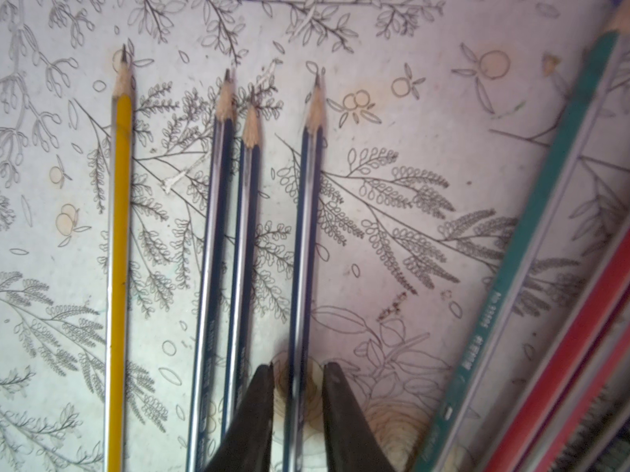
(1) Tell me whether the hand should shift up or down, as the wrist camera sees it, to point at the teal pencil at 537,229.
Solution: Up.
(2) Tell me whether the hand should shift up or down, as the wrist camera sees it, to point at the yellow pencil at 119,246.
Solution: Up.
(3) Which way should I jog the tool to line it up with the yellow pencil at 119,246, left or right?
Solution: The answer is left.
(4) How much further along its pointing direction must the tool tip go to reach the level of the yellow pencil at 119,246?
Solution: The yellow pencil at 119,246 is 3.0 cm ahead.
(5) how much left or right till im lined up with the teal pencil at 537,229
Solution: I'd say 7.0 cm right.
